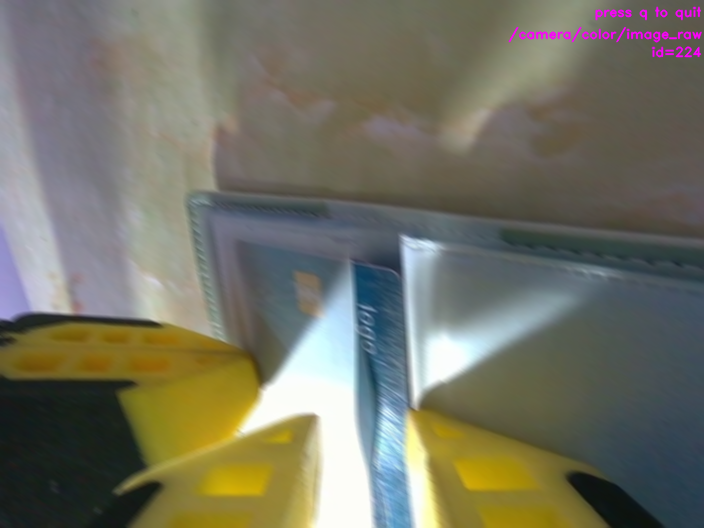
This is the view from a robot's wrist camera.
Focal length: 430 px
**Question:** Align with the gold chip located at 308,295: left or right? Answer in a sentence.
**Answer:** The side of the gripper that the gold chip located at 308,295 is on is the left.

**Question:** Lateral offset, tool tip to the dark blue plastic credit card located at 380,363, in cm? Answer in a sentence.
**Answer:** Centering the tool tip on the dark blue plastic credit card located at 380,363 calls for a sideways translation of 0.3 cm to the right.

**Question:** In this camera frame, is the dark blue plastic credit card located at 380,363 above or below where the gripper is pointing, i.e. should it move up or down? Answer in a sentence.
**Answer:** To face the dark blue plastic credit card located at 380,363 head-on, the arm should shift in its camera frame up.

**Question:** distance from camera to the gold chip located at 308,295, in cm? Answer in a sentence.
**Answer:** The gold chip located at 308,295 sits 9.9 cm from the camera.

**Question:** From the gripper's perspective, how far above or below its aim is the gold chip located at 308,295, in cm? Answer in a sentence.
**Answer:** The tool-frame vertical offset from the gripper line to the gold chip located at 308,295 comes out to 2.4 cm up.

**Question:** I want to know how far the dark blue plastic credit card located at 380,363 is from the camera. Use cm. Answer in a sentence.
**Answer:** Relative to the camera, the dark blue plastic credit card located at 380,363 sits at a depth of 9.0 cm.

